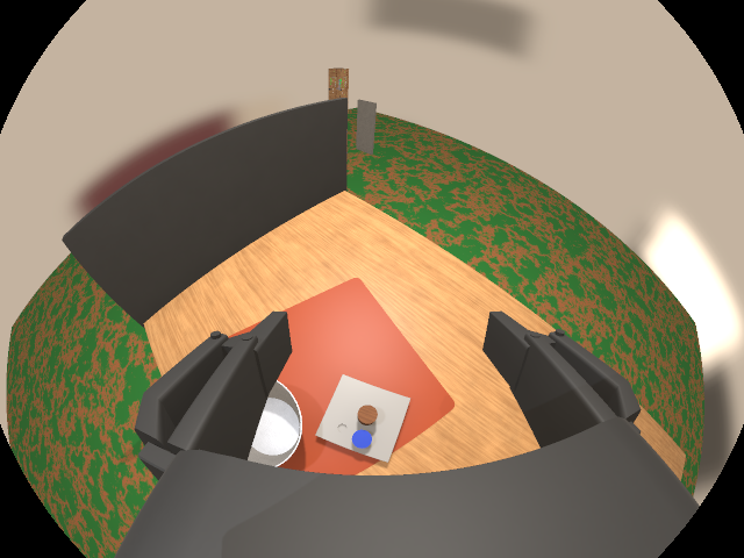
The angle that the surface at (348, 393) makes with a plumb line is 90 degrees.
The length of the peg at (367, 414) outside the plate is 1.7 inches.
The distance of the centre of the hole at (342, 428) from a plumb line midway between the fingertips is 1.9 inches.
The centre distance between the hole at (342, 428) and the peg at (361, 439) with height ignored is 1.6 inches.
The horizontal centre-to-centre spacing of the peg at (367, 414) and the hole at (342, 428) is 2.0 inches.
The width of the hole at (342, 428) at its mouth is 0.7 inches.
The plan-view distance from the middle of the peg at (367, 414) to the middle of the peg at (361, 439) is 1.8 inches.
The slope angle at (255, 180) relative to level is 90 degrees.
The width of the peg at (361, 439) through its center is 1.4 inches.
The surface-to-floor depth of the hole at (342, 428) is 0.2 inches.
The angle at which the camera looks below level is 52 degrees.
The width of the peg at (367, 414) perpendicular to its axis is 1.4 inches.
